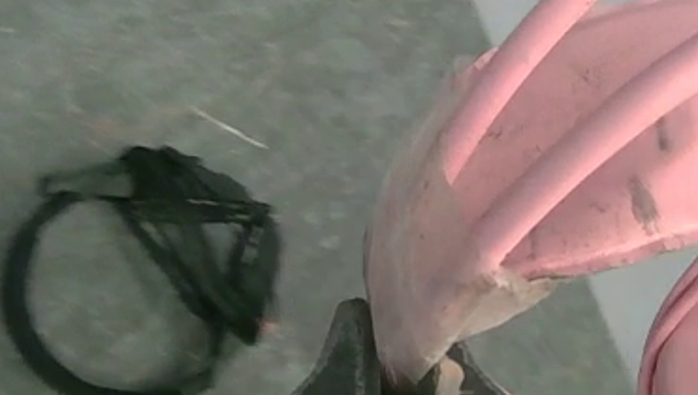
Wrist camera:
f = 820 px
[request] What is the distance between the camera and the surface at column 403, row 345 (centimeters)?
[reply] 11.1
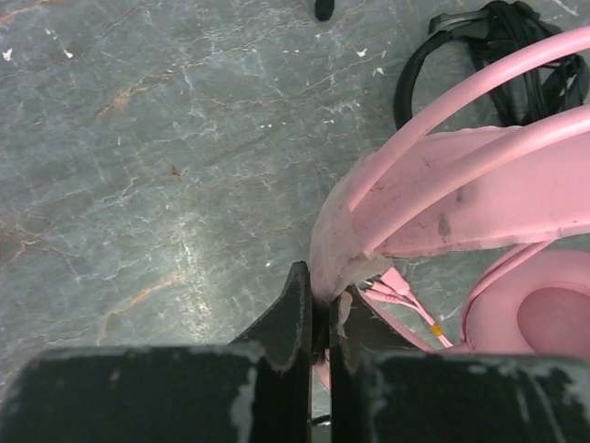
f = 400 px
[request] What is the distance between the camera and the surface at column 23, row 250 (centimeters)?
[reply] 36.6
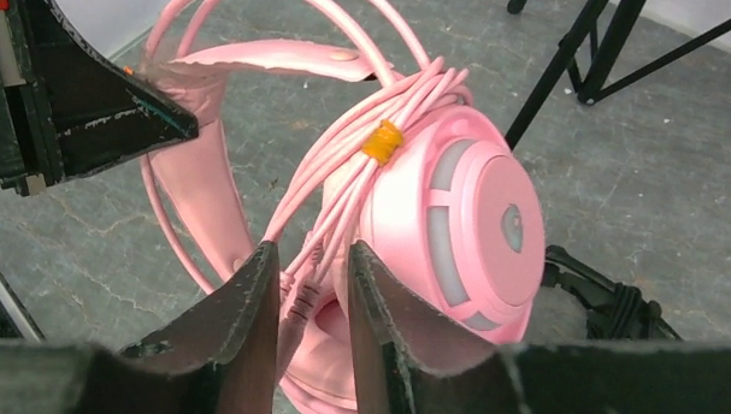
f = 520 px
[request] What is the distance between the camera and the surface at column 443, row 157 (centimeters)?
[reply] 17.5
